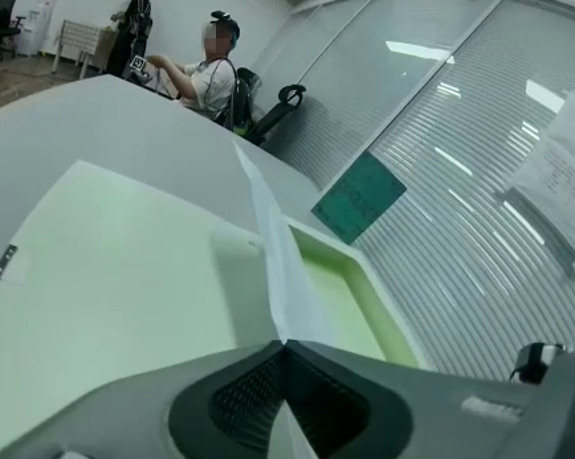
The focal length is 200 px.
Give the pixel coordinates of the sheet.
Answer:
(270,263)

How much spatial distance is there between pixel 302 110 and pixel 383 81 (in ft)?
2.140

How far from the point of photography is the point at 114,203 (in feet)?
0.644

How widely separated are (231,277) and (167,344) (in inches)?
4.33

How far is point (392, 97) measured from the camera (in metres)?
0.819

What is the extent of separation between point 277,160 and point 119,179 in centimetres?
76.2

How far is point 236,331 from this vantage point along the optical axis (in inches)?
7.20

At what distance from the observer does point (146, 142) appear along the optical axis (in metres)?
0.333

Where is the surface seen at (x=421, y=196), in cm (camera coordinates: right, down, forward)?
(47.9, -12.4, 63.5)

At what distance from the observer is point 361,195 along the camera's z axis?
1.927ft

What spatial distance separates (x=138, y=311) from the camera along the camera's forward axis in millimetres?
138

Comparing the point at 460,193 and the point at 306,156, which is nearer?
the point at 460,193

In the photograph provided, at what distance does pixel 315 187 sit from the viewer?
1.022m

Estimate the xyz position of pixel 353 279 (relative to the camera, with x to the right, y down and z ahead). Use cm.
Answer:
(13.7, 10.4, 39.6)

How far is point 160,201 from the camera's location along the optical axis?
0.248 m

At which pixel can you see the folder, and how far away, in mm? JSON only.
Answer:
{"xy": [104, 291], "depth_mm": 129}

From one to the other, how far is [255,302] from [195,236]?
11.4cm

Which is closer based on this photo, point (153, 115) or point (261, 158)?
point (153, 115)

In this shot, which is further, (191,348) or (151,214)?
(151,214)
